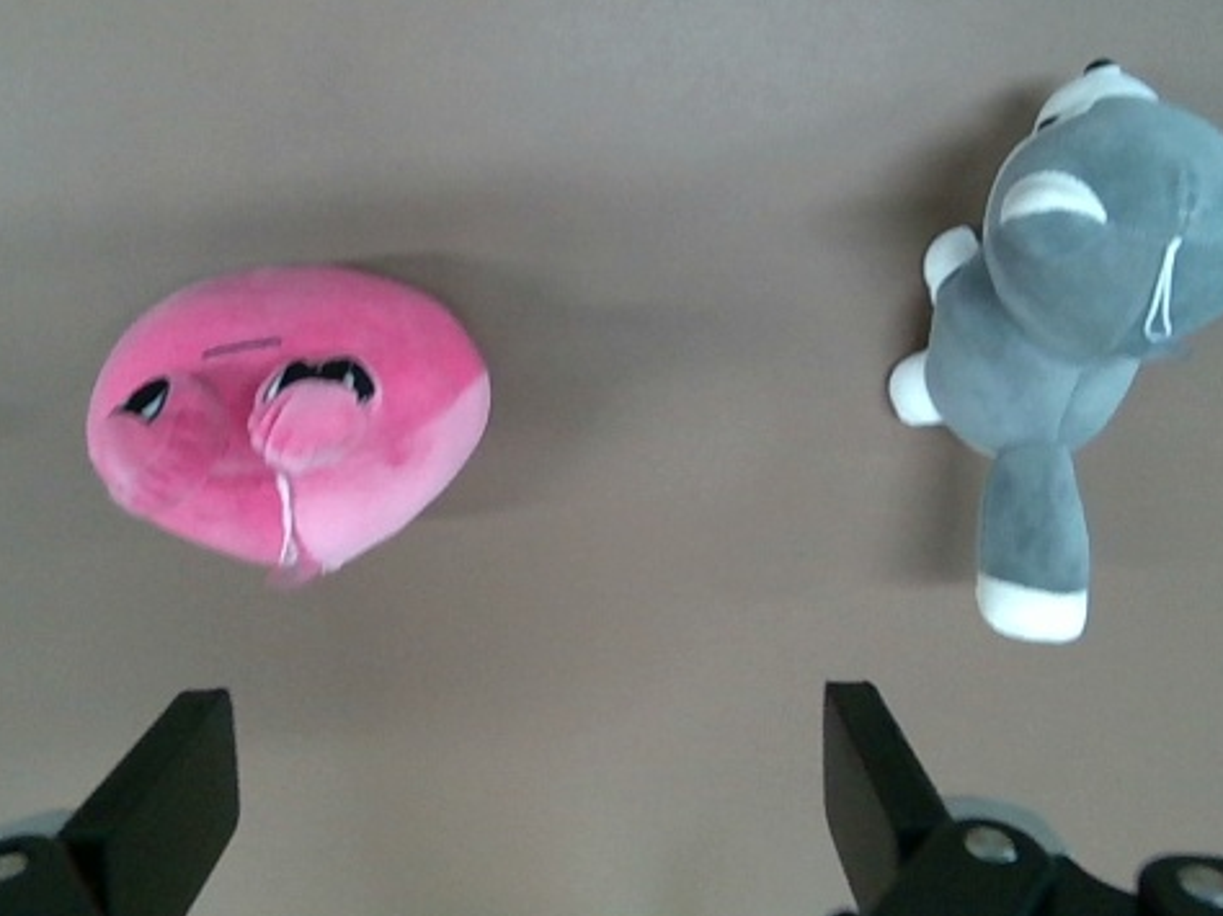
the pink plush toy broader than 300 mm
Nope
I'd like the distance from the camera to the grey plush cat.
402 mm
